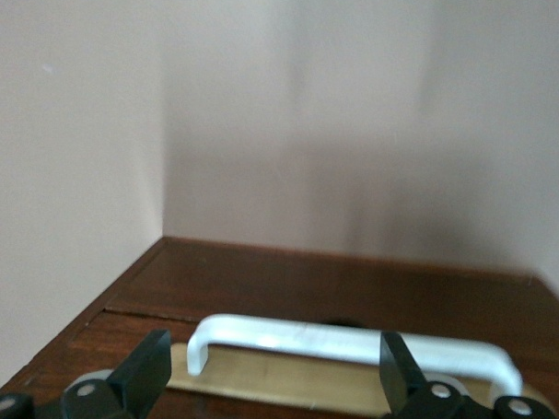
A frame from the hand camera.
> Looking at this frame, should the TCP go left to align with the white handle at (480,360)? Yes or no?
No
